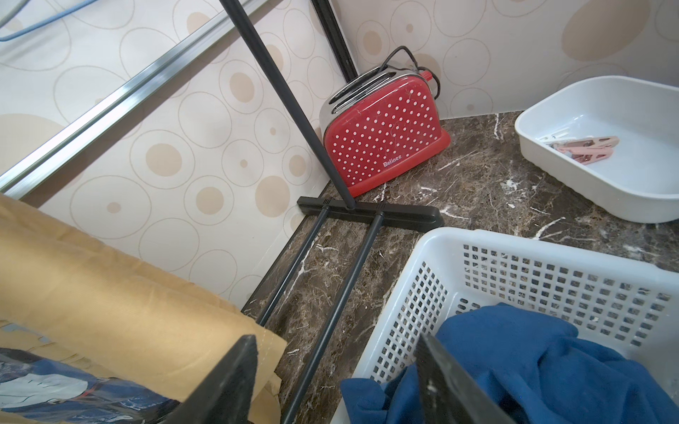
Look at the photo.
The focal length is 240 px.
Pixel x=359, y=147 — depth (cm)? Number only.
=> 52.2
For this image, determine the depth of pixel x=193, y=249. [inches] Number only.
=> 20.3
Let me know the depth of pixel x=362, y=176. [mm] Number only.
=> 570
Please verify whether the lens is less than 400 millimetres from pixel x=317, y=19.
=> no
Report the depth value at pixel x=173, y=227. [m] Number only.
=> 0.484
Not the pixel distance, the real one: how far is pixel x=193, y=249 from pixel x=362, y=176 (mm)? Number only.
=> 408
